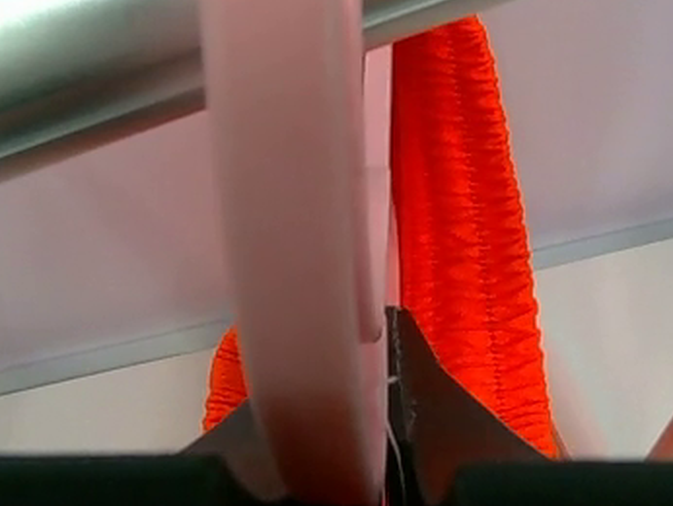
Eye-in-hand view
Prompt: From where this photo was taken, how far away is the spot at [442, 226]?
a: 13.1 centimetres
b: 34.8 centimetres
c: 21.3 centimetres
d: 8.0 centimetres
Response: c

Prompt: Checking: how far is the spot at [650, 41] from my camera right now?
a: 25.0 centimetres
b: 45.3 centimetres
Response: b

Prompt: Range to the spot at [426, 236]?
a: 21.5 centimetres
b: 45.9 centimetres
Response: a

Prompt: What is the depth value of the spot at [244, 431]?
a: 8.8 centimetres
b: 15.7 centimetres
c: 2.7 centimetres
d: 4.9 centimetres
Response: a

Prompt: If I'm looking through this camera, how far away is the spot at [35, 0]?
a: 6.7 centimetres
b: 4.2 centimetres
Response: a

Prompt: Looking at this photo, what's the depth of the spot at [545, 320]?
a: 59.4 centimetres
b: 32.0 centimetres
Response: a

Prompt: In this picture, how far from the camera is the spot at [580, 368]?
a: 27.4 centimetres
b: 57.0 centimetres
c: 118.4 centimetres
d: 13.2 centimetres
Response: b

